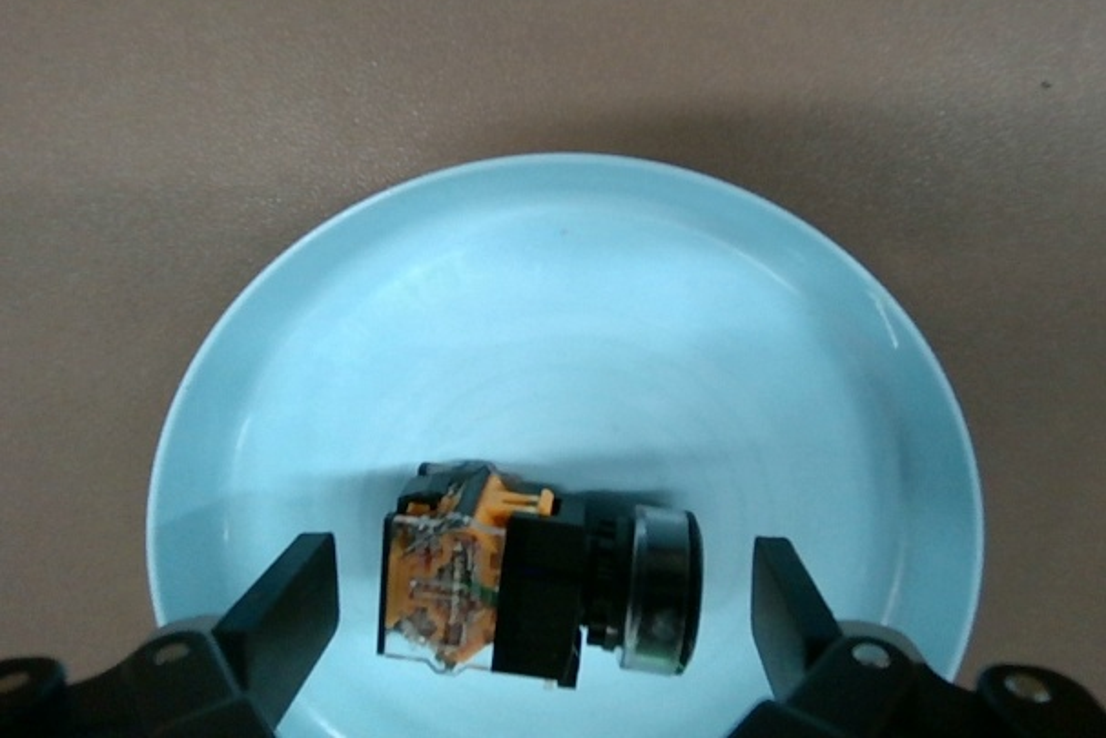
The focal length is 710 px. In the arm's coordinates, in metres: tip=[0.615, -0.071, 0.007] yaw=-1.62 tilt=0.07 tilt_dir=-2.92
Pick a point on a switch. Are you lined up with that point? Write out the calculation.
Switch: at (540, 593)
Spot straight below the gripper: (544, 575)
Error right in the picture ≈ 0.001 m
Error up in the picture ≈ 0.006 m, after correcting for the viewing angle (in raw pixels, the point is below the landing spot)
Picture right, in the arm's axes = (cos(yaw), sin(yaw)) = (cos(-1.62), sin(-1.62)) = (-0.049, -0.999)
Picture up, in the arm's axes = (-sin(yaw), cos(yaw)) = (0.999, -0.049)
Move = error right × picture right + error up × picture up = 0.001 × (-0.049, -0.999) + 0.006 × (0.999, -0.049) = (0.006, -0.001) m
Goal = tip + move = (0.615, -0.071) + (0.006, -0.001) = (0.621, -0.072) m
Length of the move = √(0.006² + (-0.001)²) = 0.006 m
Lined up (within 0.02 m)? 0.006 < 0.02, so yes
